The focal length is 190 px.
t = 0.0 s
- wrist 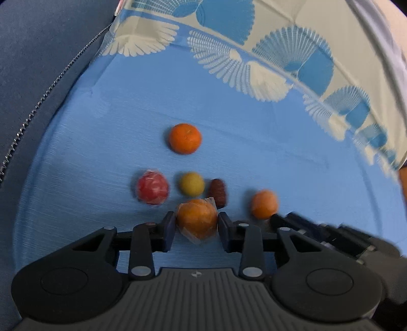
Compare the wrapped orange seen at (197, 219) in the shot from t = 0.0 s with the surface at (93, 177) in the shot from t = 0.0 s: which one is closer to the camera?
the wrapped orange seen at (197, 219) in the shot from t = 0.0 s

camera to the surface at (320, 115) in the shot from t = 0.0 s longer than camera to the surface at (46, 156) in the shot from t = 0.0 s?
yep

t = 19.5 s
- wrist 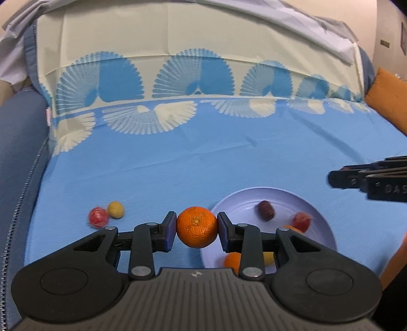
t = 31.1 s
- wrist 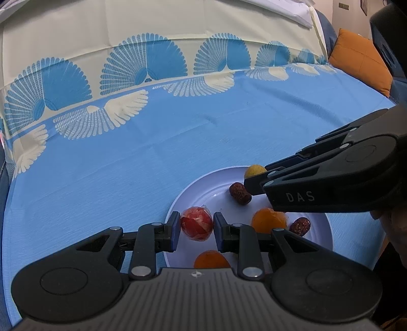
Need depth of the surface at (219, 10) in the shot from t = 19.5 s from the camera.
approx. 0.443 m

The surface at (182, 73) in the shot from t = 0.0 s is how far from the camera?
approx. 0.297 m

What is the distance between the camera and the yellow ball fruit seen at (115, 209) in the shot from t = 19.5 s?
approx. 0.257 m

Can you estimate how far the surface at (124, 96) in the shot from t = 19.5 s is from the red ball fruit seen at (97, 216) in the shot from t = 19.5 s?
approx. 0.377 m

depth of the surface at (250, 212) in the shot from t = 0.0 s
approx. 0.226 m

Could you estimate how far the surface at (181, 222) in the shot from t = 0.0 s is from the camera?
approx. 0.141 m

